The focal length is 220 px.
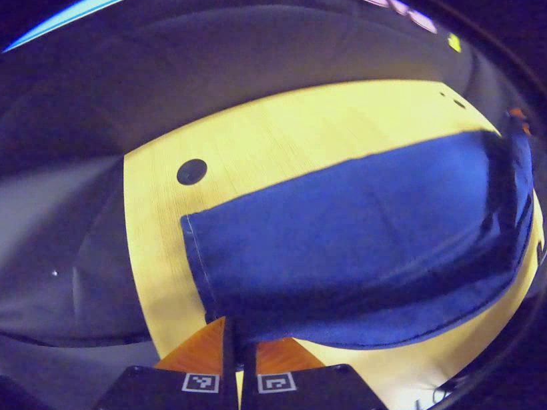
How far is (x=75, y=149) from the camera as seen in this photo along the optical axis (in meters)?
0.250

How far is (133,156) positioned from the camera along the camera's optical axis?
377mm

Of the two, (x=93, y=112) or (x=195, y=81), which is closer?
(x=93, y=112)

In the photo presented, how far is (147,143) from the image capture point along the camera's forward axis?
39.0 centimetres

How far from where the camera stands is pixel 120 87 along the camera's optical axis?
0.211 metres

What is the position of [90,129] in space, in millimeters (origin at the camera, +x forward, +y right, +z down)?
(243, -301, -160)

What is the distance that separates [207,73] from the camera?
293mm

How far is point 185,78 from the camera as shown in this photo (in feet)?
0.910

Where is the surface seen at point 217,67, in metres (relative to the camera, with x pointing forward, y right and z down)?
(0.287, -0.081, -0.274)

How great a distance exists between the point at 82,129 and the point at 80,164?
0.101 m

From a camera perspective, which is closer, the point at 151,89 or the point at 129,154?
the point at 151,89

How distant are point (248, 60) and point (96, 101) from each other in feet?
0.878

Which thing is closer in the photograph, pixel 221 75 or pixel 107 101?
pixel 107 101

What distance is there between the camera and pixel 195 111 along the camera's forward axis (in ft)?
1.246

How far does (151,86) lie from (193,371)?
1.290 ft

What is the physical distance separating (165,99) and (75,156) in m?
0.214

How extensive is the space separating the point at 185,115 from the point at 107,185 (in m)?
0.248

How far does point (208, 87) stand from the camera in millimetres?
330

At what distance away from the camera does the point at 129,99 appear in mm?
248

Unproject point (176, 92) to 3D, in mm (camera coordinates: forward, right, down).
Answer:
(299, -158, -231)

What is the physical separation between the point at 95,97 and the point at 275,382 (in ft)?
1.320
